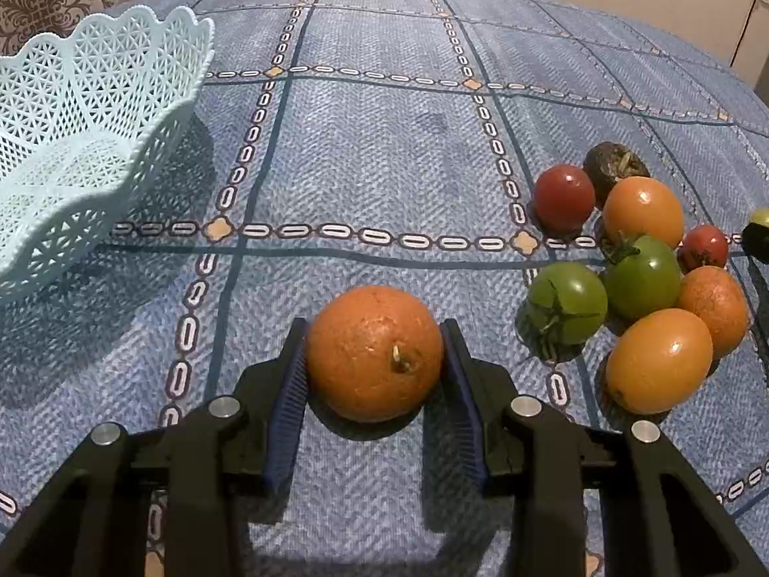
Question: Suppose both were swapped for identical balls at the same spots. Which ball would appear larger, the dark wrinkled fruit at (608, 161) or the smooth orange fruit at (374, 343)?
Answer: The smooth orange fruit.

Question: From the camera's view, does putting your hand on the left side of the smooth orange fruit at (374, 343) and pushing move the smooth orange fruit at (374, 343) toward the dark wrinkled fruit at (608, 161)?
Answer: Yes.

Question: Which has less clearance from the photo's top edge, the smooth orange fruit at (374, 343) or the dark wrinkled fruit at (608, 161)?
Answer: The dark wrinkled fruit.

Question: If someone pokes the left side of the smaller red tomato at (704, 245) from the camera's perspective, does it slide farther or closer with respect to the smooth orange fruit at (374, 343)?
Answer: Farther.

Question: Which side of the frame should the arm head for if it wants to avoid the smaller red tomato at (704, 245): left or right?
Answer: Left.

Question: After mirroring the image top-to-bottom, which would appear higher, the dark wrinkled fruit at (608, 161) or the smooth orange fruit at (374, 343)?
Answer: The smooth orange fruit.

